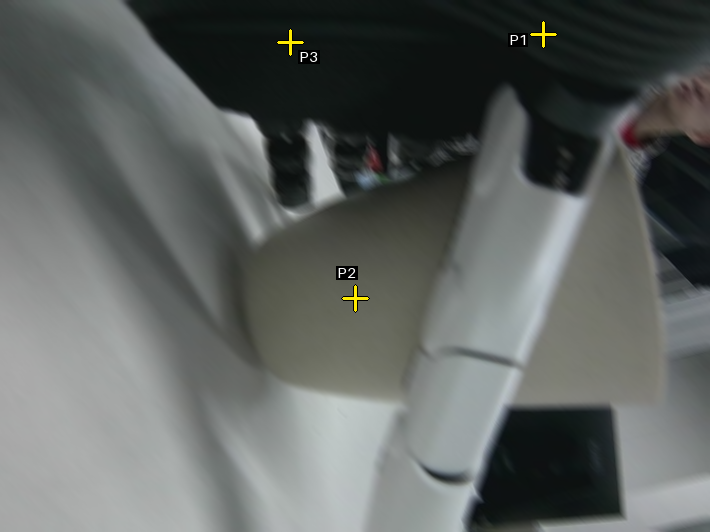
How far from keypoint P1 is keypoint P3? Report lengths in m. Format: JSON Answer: {"estimate_m": 0.036}
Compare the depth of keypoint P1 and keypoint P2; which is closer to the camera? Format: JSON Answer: {"estimate": "keypoint P1"}
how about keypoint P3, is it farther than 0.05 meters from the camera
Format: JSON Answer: {"estimate": true}
